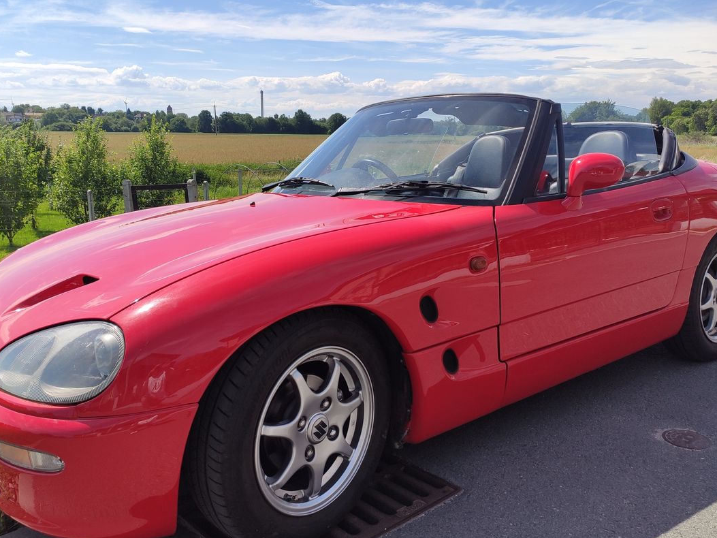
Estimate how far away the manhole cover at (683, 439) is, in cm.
302.7
